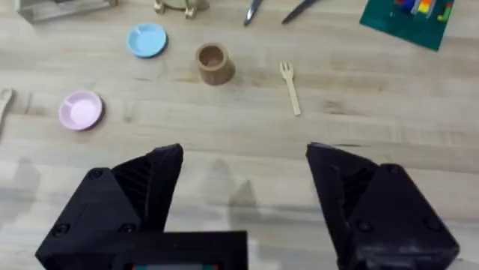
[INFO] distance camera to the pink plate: 51.5 cm
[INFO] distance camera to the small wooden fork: 52.3 cm
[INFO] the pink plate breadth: 8.5 cm
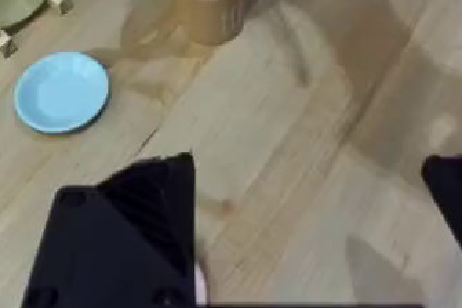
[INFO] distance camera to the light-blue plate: 43.0 cm
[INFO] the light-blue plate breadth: 8.1 cm
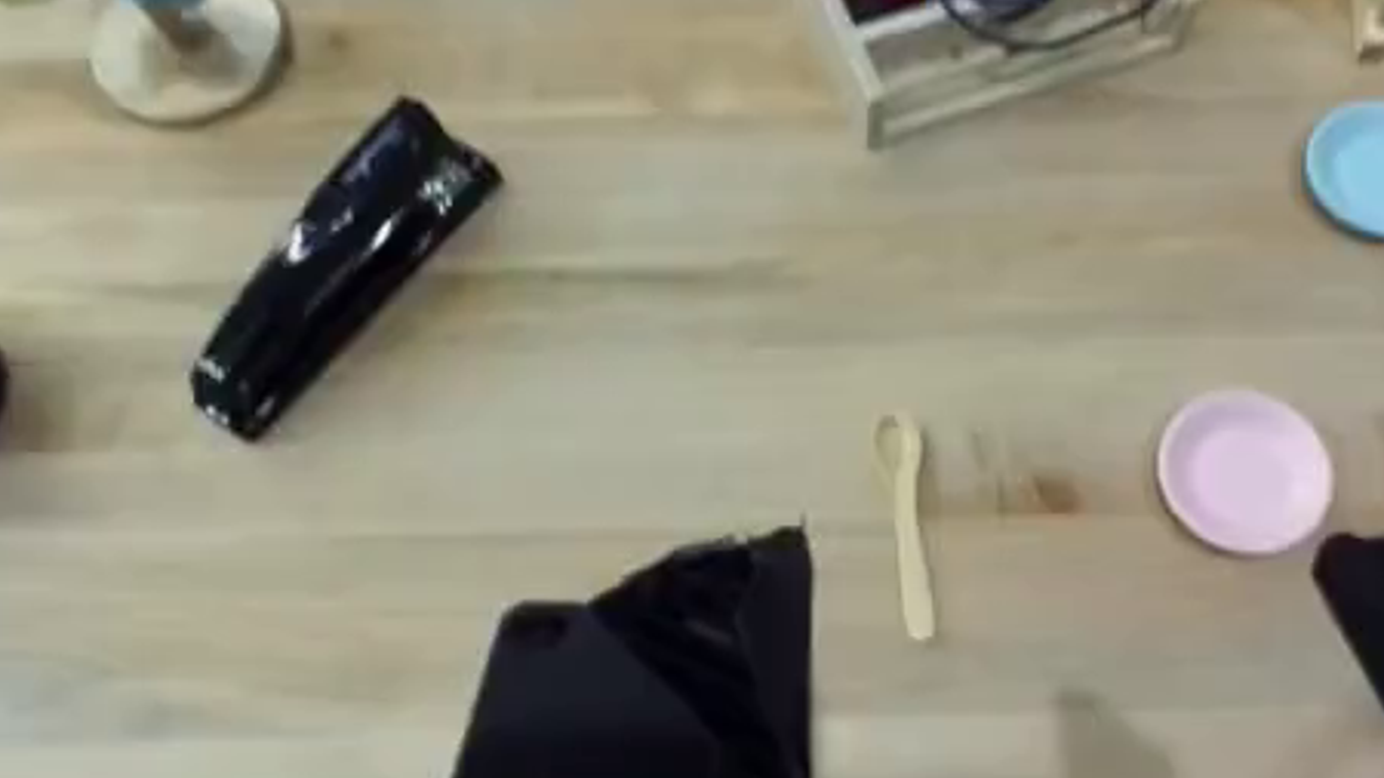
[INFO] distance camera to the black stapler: 52.8 cm
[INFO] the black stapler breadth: 5.7 cm
